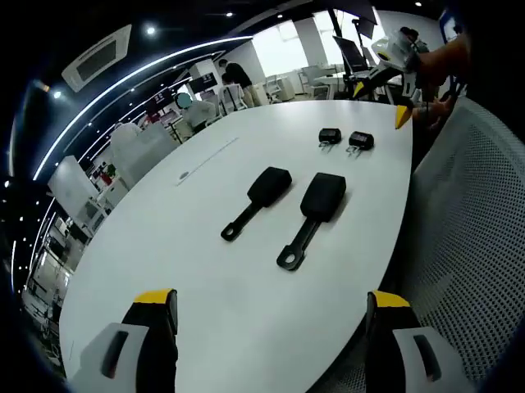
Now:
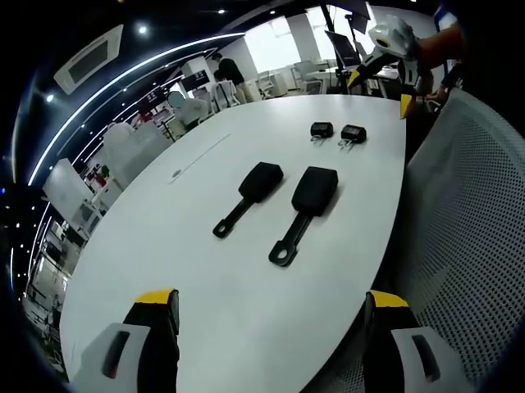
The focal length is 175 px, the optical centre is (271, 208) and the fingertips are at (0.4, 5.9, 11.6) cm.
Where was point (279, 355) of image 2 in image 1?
[284, 357]
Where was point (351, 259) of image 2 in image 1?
[357, 265]
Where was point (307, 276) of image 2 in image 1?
[313, 280]
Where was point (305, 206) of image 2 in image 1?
[313, 212]
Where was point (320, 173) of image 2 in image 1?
[328, 179]
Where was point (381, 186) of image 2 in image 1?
[388, 193]
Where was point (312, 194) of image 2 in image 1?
[320, 200]
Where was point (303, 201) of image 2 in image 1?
[311, 207]
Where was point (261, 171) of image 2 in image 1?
[270, 176]
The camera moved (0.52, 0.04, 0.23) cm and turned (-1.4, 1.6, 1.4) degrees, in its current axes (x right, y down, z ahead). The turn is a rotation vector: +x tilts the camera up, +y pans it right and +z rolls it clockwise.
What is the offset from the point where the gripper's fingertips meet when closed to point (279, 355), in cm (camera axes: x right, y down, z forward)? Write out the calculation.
In image 1: (284, 357)
Lens distortion: too large to triangulate
Estimated depth ≈ 13.1 cm
Right of the camera ≈ 0.8 cm
Down from the camera ≈ 15.1 cm
From the fingertips = (right, down, depth) - fingertips = (0.8, 15.1, 13.1) - (0.4, 5.9, 11.6) = (0.4, 9.2, 1.5) cm
Between the fingers? no
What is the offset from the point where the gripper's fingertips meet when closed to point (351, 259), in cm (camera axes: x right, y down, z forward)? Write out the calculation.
In image 1: (357, 265)
Lens distortion: too large to triangulate
Estimated depth ≈ 17.8 cm
Right of the camera ≈ 9.2 cm
Down from the camera ≈ 5.9 cm
From the fingertips = (right, down, depth) - fingertips = (9.2, 5.9, 17.8) - (0.4, 5.9, 11.6) = (8.8, 0.0, 6.2) cm
Between the fingers? no
